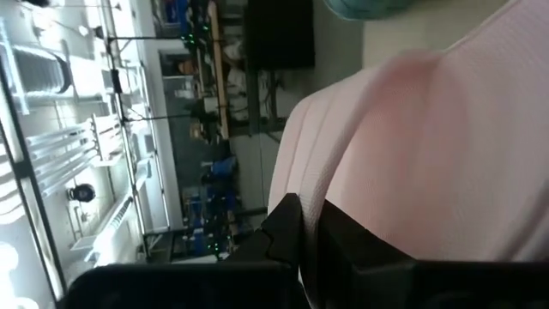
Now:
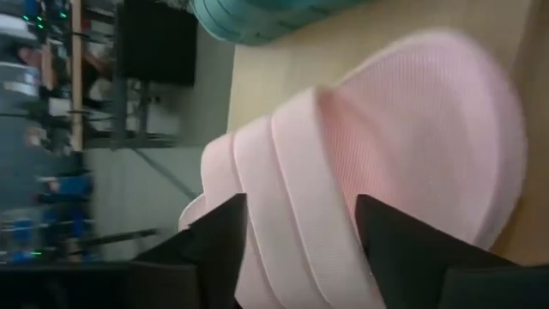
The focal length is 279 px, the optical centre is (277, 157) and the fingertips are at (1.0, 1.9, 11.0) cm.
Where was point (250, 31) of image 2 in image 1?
[381, 5]
